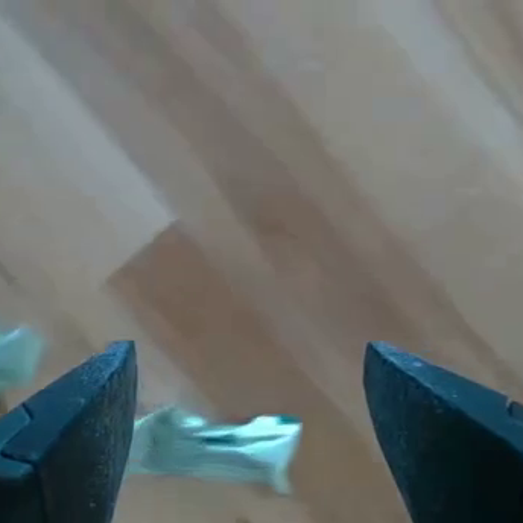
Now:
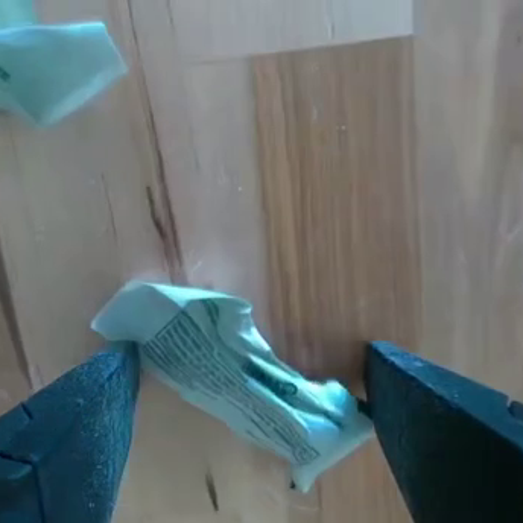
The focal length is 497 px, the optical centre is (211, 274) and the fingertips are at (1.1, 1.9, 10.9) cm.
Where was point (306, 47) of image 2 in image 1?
[131, 259]
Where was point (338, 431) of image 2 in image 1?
[280, 442]
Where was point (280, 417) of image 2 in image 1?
[236, 457]
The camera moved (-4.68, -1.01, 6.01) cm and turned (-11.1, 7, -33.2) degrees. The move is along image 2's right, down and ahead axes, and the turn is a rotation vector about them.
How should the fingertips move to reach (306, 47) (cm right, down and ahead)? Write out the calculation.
Same point in image 1: (131, 259)
Lens distortion: small
Corrected for the turn = (131, 259) rotated by (11.1, -7, 33.2) degrees = (118, 102)
Shift in x = 118 - 306 = -188 px
Pixels from centre = 118 - 211 = -93 px
Depth = (focal length * move right - pixels from centre * move ahead) / shift = (497 * (-4.68) - (-93) * 6.01) / (-188) = (-2325.96 - (-558.93)) / (-188) = -1767.03 / (-188) = 9.4 cm
Right of the camera = (x - centre x) * depth / focal length = (306 - 211) * 9.4 / 497 = 1.8 cm
Down from the camera = (y - centre y) * depth / focal length = (47 - 274) * 9.4 / 497 = -4.3 cm
From the fingertips = (right, down, depth) - fingertips = (1.8, -4.3, 9.4) - (1.1, 1.9, 10.9) = (0.7, -6.2, -1.5) cm
Would the fingertips close on that exact spot? no
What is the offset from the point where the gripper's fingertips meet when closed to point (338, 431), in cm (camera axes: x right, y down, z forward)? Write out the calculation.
Same point in image 1: (280, 442)
Lens distortion: small
Corrected for the turn = (280, 442) rotated by (11.1, -7, 33.2) degrees = (148, 338)
Shift in x = 148 - 338 = -190 px
Pixels from centre = 148 - 211 = -63 px
Depth = (focal length * move right - pixels from centre * move ahead) / shift = (497 * (-4.68) - (-63) * 6.01) / (-190) = (-2325.96 - (-378.63)) / (-190) = -1947.33 / (-190) = 10.2 cm
Right of the camera = (x - centre x) * depth / focal length = (338 - 211) * 10.2 / 497 = 2.6 cm
Down from the camera = (y - centre y) * depth / focal length = (431 - 274) * 10.2 / 497 = 3.2 cm
From the fingertips = (right, down, depth) - fingertips = (2.6, 3.2, 10.2) - (1.1, 1.9, 10.9) = (1.5, 1.3, -0.7) cm
Would the fingertips close on that exact spot? maybe
